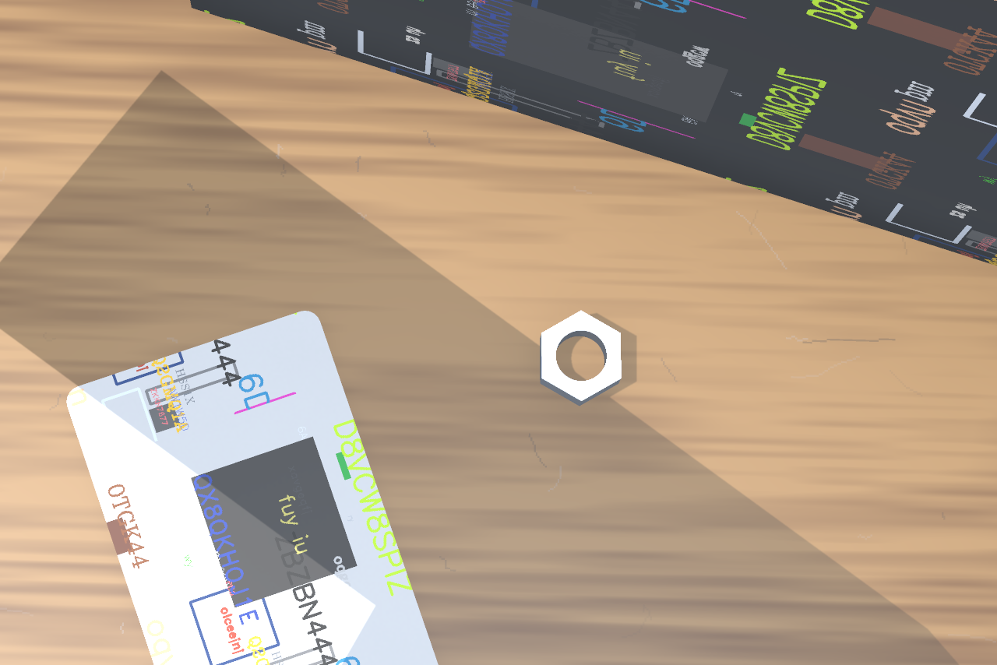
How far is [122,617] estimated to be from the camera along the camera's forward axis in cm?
86.0

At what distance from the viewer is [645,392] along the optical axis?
87.0 centimetres

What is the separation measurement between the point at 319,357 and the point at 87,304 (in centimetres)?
4.8

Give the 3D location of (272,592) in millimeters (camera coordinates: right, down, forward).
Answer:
(-46, 53, 861)

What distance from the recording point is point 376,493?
2.835 ft

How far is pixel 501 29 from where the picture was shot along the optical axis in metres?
0.805

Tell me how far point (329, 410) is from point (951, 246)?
0.429 feet

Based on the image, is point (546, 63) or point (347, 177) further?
point (347, 177)

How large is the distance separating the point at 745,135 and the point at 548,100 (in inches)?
1.85

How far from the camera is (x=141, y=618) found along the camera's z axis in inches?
33.83

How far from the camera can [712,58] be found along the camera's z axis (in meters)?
0.772

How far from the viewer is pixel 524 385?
2.852 feet

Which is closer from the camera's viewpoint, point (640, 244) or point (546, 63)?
point (546, 63)

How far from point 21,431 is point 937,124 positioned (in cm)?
20.8

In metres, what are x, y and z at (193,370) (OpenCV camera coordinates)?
(-0.062, 0.008, 0.867)

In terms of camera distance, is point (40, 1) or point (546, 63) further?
point (40, 1)

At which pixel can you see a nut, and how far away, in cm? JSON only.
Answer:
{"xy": [593, 332], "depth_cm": 86.2}

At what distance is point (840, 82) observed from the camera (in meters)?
0.759
